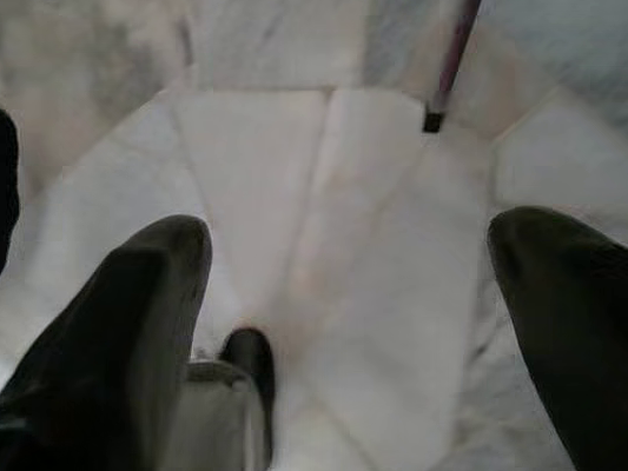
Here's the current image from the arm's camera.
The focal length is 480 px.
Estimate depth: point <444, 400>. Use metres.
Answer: ~0.624 m
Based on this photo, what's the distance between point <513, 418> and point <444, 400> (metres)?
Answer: ~0.087 m
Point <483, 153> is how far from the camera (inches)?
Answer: ~24.3 in
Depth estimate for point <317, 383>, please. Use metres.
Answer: ~0.630 m
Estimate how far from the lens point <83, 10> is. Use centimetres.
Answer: ~64.6 cm
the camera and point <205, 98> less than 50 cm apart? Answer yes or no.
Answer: No
